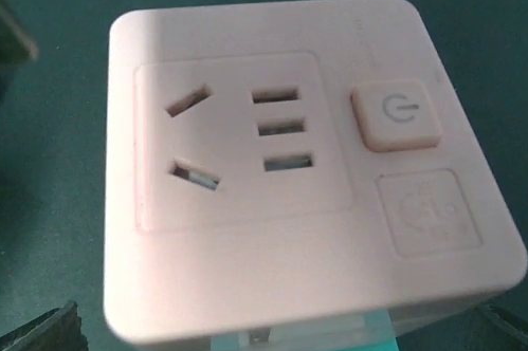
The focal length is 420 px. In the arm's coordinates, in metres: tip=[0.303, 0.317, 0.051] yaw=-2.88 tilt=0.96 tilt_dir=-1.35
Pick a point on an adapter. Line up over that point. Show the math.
Adapter: pixel (302, 187)
Going straight down, the gripper lands at: (275, 330)
Offset right in the picture ~ 0.000 m
Offset up in the picture ~ 0.012 m
Picture right, in the arm's axes = (cos(yaw), sin(yaw)) = (cos(-2.88), sin(-2.88)) = (-0.966, -0.259)
Picture up, in the arm's axes = (-sin(yaw), cos(yaw)) = (0.259, -0.966)
Move = offset right * picture right + offset up * picture up = 0.000 * (-0.966, -0.259) + 0.012 * (0.259, -0.966) = (0.003, -0.012) m
New position = tip + move = (0.303, 0.317) + (0.003, -0.012) = (0.306, 0.305) m
Length of the move = sqrt(0.003**2 + (-0.012)**2) = 0.012 m
Lined up before moving (within 0.02 m)? 0.012 < 0.02, so yes
